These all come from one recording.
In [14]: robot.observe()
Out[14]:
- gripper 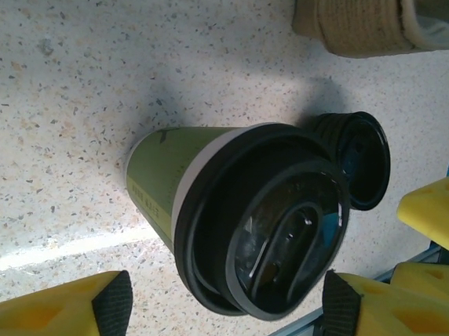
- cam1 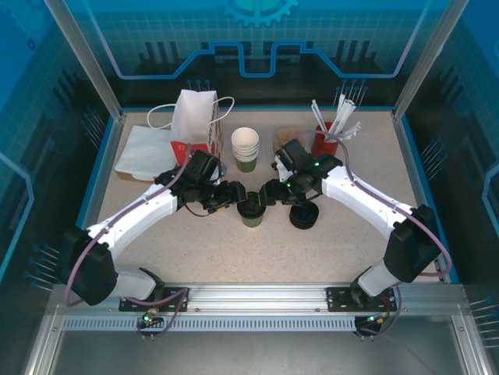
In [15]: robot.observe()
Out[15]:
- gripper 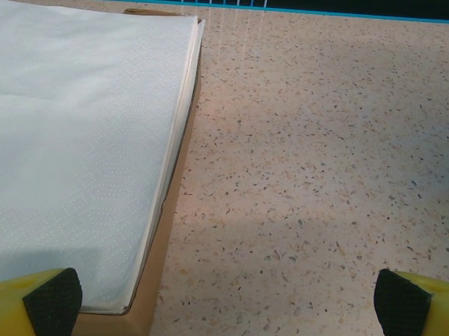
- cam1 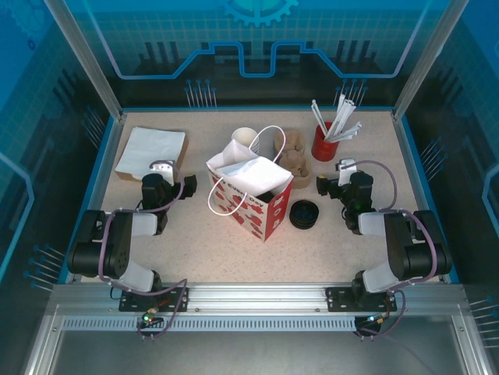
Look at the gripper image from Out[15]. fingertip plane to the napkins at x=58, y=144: 2 inches
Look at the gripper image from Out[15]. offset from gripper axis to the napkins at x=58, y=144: left 3 inches, then up 1 inch
